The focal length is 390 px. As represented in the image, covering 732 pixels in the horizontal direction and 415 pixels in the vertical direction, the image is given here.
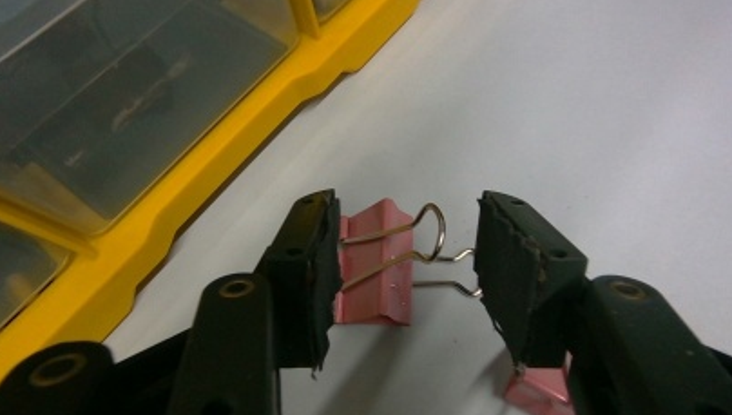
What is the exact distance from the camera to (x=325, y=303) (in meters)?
0.086

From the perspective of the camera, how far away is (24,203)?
4.42 inches

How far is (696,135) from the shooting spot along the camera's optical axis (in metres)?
0.159

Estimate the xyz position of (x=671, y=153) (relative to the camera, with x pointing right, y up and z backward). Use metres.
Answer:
(0.124, 0.022, -0.157)

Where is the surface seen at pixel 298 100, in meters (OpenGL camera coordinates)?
(-0.029, 0.046, -0.171)

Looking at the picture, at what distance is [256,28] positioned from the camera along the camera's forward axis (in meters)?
0.146

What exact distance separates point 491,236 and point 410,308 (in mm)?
57

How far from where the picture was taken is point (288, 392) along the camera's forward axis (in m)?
0.135

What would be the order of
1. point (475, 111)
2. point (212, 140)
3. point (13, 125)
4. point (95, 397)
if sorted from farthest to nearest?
point (475, 111), point (212, 140), point (13, 125), point (95, 397)

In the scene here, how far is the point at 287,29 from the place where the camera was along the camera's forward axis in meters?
0.159

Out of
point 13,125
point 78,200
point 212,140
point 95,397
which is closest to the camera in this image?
point 95,397

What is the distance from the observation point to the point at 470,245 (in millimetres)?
150

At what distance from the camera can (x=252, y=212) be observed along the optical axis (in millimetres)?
165

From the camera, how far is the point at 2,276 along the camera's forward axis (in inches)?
4.69

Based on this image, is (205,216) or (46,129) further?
(205,216)

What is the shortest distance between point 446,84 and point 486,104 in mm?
21

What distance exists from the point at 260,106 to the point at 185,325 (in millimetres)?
90

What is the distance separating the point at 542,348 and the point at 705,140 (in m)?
0.143

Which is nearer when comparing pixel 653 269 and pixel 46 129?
pixel 46 129

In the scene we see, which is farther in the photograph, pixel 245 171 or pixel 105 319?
pixel 245 171

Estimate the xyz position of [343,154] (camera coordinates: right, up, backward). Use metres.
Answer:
(-0.010, 0.023, -0.172)

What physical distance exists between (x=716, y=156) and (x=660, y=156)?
2.1cm

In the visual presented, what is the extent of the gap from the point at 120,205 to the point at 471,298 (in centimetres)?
12.9
